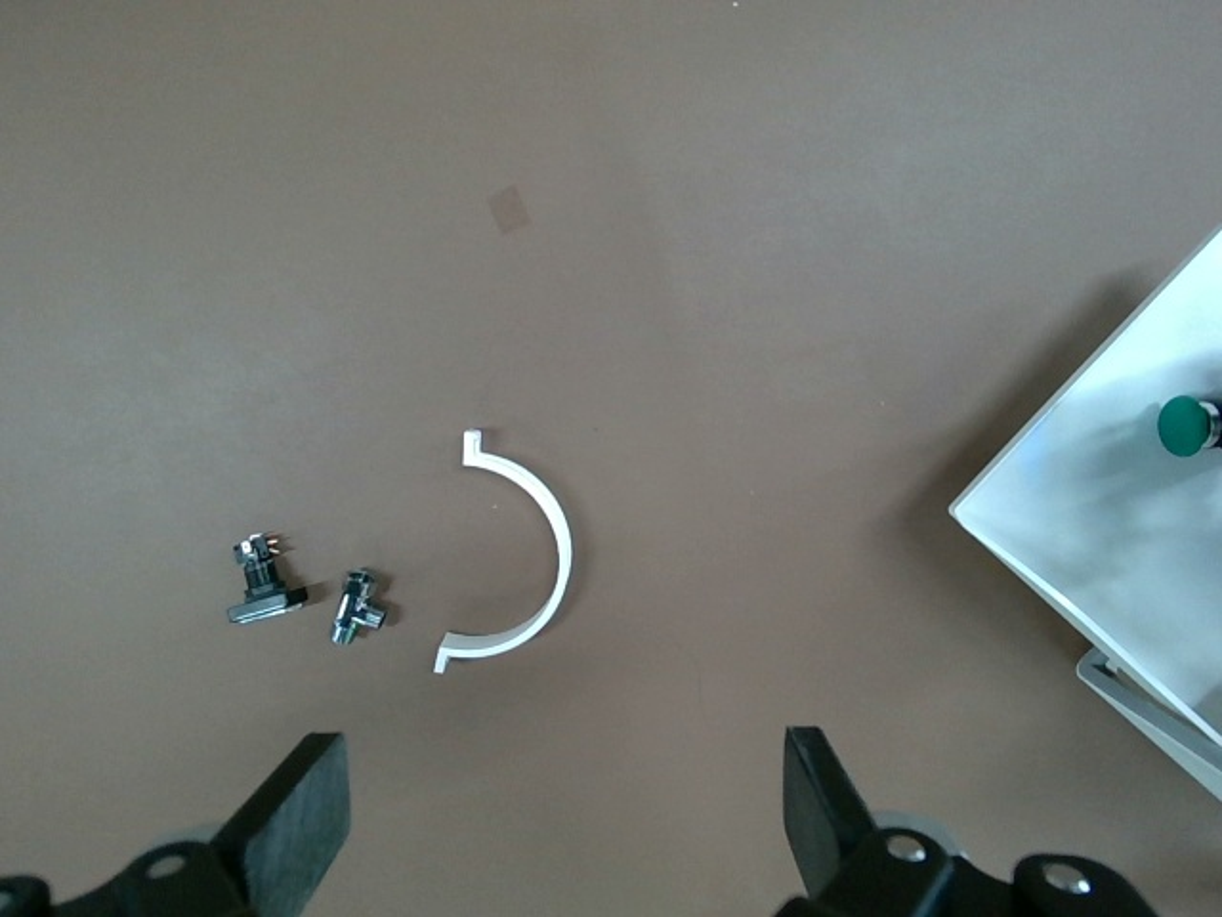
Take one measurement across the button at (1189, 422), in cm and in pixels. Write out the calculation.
Actual size: about 4.0 cm
Opposite edges: (1189, 396), (1189, 455)
Size in pixels = 455 - 396 = 59 px
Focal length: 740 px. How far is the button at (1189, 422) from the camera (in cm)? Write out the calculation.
Depth = focal length * actual size / size in pixels = 740 * 4.0 / 59 = 50.2 cm
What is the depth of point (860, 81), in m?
0.517
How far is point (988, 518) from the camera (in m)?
0.499
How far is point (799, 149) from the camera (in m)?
0.526
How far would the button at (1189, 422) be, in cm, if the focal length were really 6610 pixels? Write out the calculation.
Depth = focal length * actual size / size in pixels = 6610 * 4.0 / 59 = 448.1 cm
